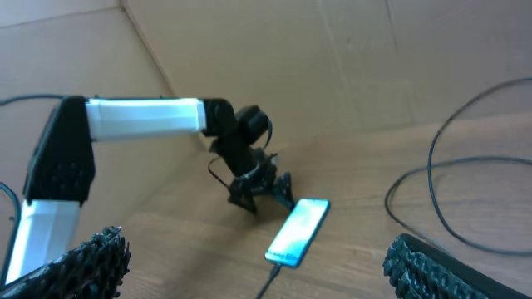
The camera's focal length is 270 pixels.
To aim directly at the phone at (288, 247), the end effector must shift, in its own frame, down.
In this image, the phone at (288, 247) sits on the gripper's right.
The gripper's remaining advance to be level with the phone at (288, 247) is 11.8 in.
